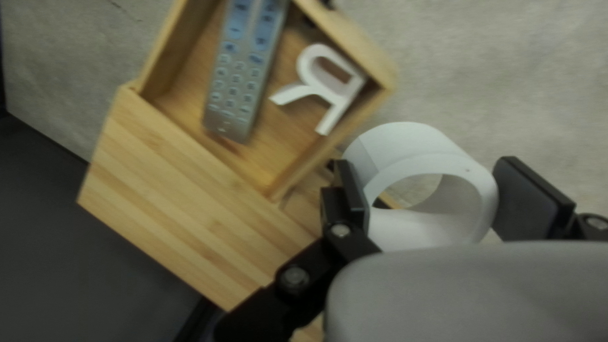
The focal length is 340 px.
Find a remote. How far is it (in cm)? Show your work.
Location: (244, 69)
Endpoints: (215, 60), (269, 72)
Apparent size = √((269 − 215)² + (72 − 60)²) = 55 px
True size ≈ 5.0 cm
Distance from the camera = focal length × true size / apparent size = 340 × 5.0 / 55 = 30.9 cm
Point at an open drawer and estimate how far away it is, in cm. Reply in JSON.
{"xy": [364, 47], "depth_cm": 25.7}
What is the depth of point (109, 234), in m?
0.619
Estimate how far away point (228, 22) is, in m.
0.286
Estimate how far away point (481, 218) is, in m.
0.157
